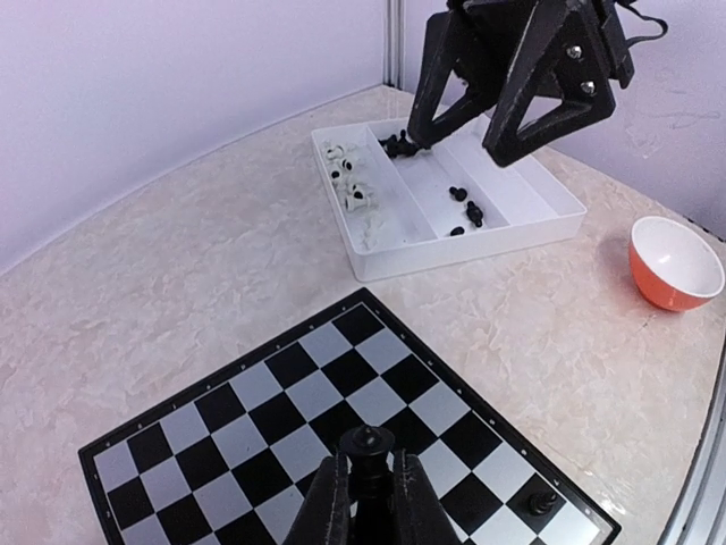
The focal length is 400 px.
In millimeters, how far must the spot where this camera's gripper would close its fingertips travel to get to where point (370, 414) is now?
177

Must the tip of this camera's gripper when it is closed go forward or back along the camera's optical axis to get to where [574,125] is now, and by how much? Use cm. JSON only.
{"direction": "forward", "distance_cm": 7.4}

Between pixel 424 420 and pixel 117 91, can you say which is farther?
pixel 117 91

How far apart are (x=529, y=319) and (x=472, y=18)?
25.5cm

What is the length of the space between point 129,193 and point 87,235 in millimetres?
121

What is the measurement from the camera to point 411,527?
2.43 inches

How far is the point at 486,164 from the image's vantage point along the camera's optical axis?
521 mm

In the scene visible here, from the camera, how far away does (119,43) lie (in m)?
0.409

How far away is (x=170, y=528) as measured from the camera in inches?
7.98

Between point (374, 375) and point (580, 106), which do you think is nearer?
point (580, 106)

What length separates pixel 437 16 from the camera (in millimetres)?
195

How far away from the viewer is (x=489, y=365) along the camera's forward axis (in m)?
0.308

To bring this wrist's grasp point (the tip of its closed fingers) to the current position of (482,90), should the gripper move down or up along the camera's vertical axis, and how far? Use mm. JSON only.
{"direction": "up", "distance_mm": 157}

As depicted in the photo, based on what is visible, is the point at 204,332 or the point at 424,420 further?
the point at 204,332

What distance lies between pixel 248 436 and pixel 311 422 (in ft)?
0.147

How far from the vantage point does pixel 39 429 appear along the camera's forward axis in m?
0.257

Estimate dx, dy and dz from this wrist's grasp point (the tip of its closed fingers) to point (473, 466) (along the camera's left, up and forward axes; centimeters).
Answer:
(-7.0, -7.5, 14.2)

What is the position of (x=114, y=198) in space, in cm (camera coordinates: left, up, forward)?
(38.5, 11.5, 52.7)

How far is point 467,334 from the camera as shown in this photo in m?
0.331

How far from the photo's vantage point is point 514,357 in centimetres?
31.2

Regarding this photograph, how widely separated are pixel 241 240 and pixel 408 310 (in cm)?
20.1

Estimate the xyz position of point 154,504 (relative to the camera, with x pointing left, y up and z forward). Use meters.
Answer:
(0.141, -0.156, 0.213)

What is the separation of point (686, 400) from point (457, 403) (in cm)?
22.3

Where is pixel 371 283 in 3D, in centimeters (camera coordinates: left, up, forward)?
(-0.7, -0.9, 37.5)

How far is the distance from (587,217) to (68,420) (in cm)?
59.7

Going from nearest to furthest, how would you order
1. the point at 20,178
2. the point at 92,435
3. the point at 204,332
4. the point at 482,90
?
the point at 482,90 → the point at 92,435 → the point at 204,332 → the point at 20,178

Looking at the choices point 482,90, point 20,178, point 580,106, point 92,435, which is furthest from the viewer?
point 20,178
